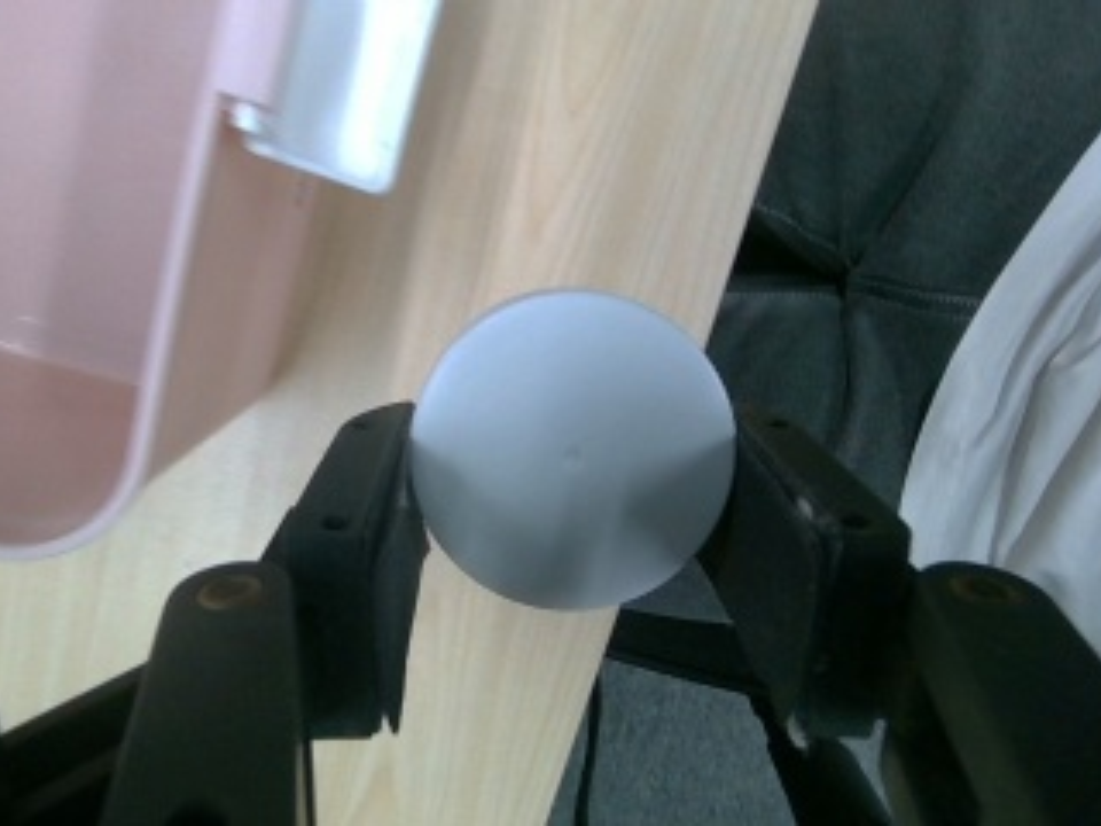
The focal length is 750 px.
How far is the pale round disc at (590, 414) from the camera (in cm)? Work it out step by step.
Real size ~ 4.0 cm
Edge pixels: (501, 594), (644, 307)
Size in pixels = sqrt((644 - 501)**2 + (594 - 307)**2) = 321 px
Distance = focal length * real size / size in pixels = 750 * 4.0 / 321 = 9.3 cm
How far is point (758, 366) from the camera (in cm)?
36.9
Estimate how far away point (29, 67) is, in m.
0.238
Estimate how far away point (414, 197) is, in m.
0.256
